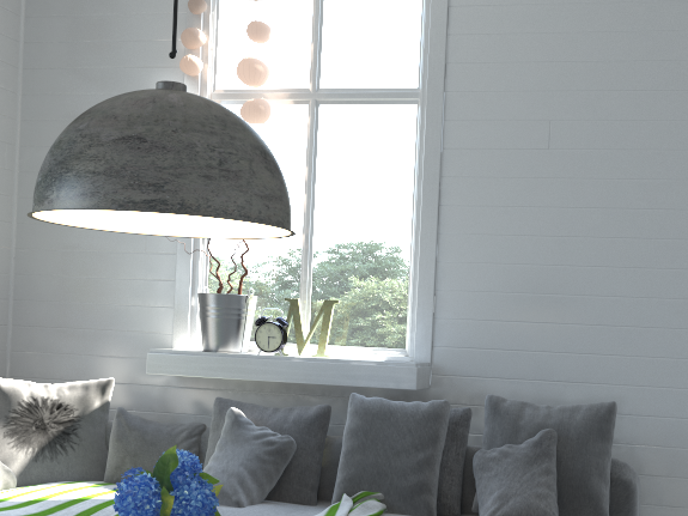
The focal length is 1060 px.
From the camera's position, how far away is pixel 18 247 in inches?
250

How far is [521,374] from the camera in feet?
17.6

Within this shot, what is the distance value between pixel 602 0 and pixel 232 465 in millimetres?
2949

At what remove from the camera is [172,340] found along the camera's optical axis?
5.99 metres

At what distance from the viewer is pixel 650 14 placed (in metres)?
5.33

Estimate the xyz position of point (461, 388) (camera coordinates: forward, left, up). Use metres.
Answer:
(5.47, -0.61, -0.68)

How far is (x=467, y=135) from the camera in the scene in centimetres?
557

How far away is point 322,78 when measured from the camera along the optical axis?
19.4 ft

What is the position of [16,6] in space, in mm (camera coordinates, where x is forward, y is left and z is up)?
(6404, 1853, 1417)

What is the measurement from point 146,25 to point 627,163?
2.80 metres

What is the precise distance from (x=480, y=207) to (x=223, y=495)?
1.96m

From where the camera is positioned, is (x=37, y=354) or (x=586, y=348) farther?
(x=37, y=354)

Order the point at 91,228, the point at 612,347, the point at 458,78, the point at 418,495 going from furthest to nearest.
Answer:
the point at 458,78 → the point at 612,347 → the point at 418,495 → the point at 91,228

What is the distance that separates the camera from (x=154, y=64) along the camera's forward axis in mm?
6169

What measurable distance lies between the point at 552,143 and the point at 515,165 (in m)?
0.22

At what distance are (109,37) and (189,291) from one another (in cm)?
152

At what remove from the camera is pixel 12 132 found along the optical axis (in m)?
6.37

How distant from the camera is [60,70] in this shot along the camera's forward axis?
20.9ft

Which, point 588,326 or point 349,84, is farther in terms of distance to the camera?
point 349,84

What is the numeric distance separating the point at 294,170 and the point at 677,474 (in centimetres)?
260

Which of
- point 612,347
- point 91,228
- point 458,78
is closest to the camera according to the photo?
point 91,228

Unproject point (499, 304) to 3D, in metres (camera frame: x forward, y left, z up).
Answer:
(5.44, -0.80, -0.24)
